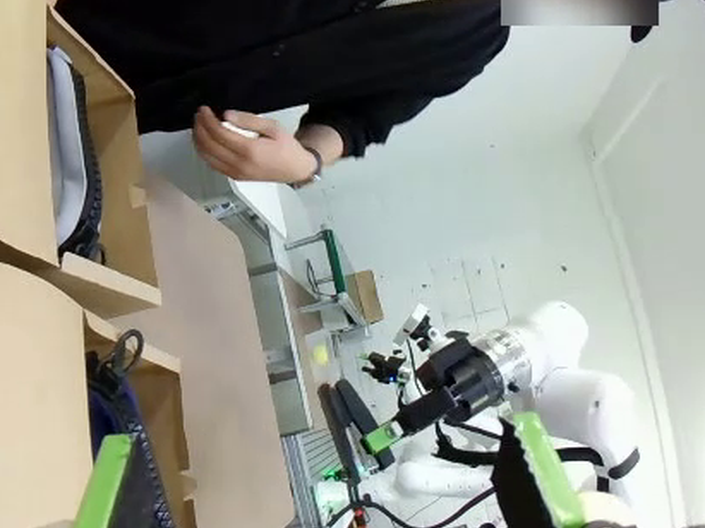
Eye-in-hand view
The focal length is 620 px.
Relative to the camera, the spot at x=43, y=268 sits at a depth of 39.3 cm.
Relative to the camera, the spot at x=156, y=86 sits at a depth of 77.3 cm.
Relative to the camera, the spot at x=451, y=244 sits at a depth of 342.3 cm.
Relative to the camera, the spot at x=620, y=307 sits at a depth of 323.9 cm.
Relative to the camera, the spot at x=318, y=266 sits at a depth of 263.6 cm.
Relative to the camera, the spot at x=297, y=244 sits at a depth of 211.2 cm.
